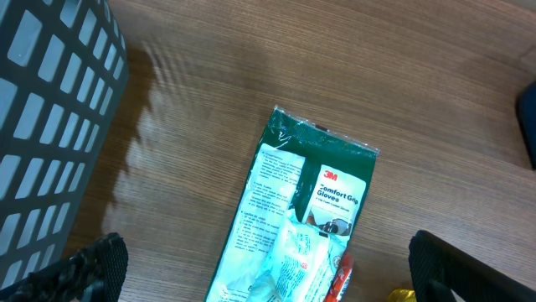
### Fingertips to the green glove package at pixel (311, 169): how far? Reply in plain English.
The green glove package at pixel (311, 169) is 21.4 centimeters away.

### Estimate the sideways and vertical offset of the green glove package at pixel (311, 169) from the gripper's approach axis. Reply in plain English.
The alignment correction needed for the green glove package at pixel (311, 169) in the gripper's own frame is 4.8 centimeters right and 7.9 centimeters down.

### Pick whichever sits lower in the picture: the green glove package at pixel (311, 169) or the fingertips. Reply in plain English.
In the picture, the fingertips appear lower than the green glove package at pixel (311, 169).

